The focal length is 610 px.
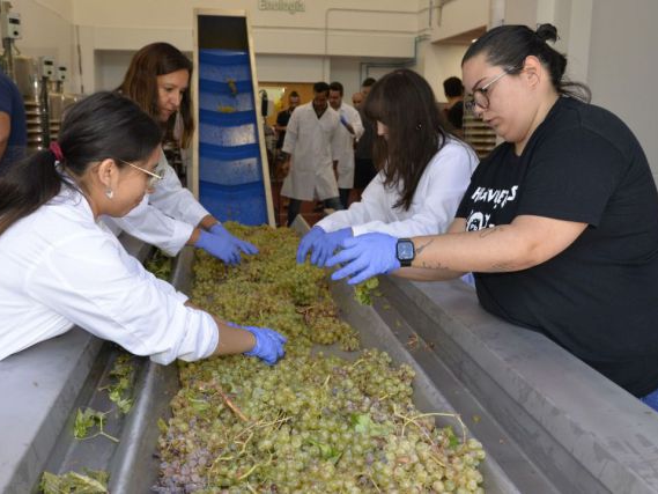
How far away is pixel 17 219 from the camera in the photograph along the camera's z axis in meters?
1.44

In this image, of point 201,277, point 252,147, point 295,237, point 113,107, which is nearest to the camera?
point 113,107

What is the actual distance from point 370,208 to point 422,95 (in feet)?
2.20

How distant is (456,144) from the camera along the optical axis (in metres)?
2.69

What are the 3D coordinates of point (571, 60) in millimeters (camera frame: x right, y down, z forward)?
(1877, -1439, 4740)

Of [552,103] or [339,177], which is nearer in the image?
[552,103]

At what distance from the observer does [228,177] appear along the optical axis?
550 centimetres

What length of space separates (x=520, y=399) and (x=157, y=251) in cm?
212

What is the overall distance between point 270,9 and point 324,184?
5914 mm

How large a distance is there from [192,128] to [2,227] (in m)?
2.13

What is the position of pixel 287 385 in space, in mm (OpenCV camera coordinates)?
(-104, 347, 1533)

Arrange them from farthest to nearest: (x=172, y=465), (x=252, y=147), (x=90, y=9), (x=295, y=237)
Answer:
(x=90, y=9) > (x=252, y=147) > (x=295, y=237) > (x=172, y=465)

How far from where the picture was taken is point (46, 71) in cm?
700

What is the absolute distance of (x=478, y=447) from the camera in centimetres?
123

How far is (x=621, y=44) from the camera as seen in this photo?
4869mm

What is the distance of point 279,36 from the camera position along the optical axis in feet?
39.9

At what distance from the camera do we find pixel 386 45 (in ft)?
40.8

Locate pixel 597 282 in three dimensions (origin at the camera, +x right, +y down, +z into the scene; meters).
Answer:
(0.70, 0.09, 1.60)

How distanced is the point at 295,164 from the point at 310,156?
231 mm

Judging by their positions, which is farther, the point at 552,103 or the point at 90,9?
the point at 90,9

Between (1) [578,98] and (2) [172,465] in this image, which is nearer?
(2) [172,465]

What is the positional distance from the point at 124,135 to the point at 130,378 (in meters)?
0.65

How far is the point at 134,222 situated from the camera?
256 cm
